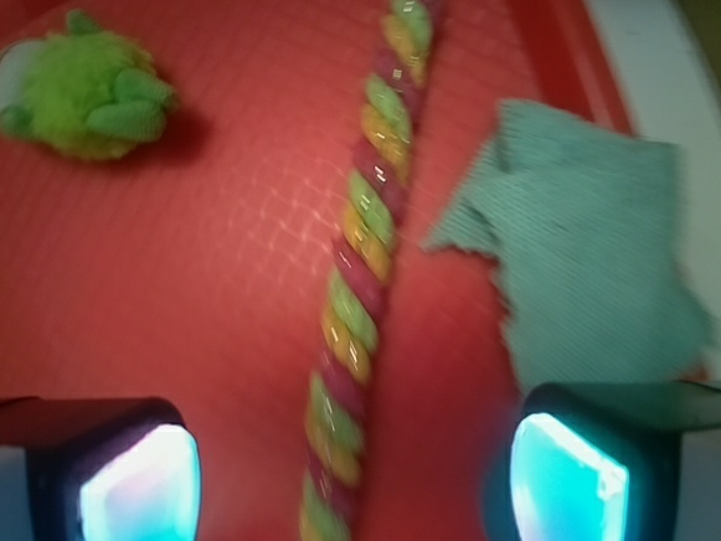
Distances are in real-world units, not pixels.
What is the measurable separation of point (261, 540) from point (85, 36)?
177 millimetres

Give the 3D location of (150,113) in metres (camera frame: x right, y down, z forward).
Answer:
(-0.063, -0.048, 0.118)

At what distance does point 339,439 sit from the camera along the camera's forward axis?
11.8 centimetres

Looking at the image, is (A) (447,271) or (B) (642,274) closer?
(B) (642,274)

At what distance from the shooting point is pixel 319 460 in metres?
0.119

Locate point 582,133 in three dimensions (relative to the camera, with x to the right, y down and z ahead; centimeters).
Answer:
(6.0, -3.7, 11.1)

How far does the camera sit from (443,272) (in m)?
0.134

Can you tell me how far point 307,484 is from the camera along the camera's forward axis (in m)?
0.121

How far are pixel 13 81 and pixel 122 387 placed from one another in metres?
0.109

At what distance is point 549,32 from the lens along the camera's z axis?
0.127 m

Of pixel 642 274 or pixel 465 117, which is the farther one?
pixel 465 117

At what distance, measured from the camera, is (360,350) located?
12.2cm

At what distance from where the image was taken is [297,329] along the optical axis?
136 mm

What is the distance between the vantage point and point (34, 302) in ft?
0.473

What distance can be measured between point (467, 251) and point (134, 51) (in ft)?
0.415

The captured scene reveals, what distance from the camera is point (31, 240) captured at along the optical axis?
145mm

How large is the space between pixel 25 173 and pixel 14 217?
0.018 meters

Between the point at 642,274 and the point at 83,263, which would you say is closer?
the point at 642,274

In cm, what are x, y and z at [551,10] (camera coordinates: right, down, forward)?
(6.0, -8.1, 12.5)

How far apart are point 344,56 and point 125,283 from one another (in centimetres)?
11.2

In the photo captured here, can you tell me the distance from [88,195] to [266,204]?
0.229ft
